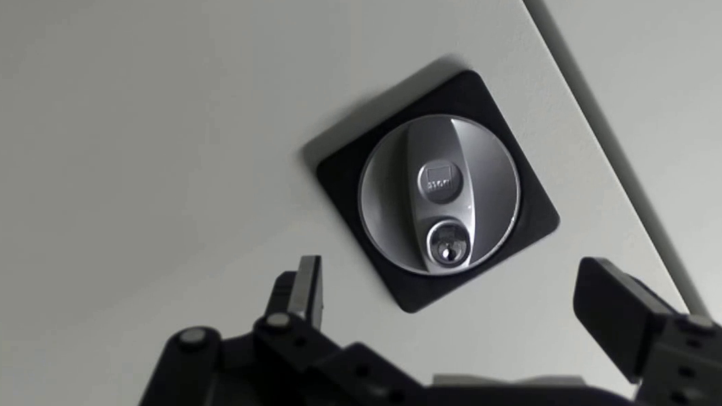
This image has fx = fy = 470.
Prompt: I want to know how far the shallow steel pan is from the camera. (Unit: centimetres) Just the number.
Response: Not in frame.

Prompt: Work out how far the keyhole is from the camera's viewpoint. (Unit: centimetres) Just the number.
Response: 21.0

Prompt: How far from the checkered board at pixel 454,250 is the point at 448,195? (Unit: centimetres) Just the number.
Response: Not in frame.

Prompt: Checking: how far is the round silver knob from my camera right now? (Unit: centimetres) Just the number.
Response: 20.7

